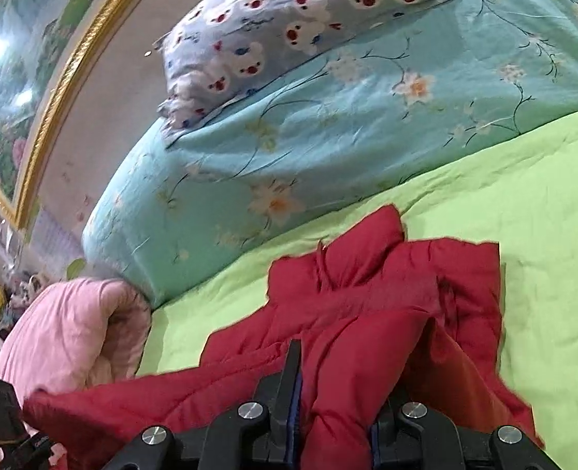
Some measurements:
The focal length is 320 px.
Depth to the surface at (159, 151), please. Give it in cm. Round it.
61 centimetres
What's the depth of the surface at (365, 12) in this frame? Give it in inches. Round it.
16 inches
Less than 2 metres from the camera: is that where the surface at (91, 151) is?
yes
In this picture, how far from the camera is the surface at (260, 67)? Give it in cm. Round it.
51 centimetres
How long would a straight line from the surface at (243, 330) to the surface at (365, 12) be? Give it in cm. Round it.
53 centimetres
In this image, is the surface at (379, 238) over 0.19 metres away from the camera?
yes
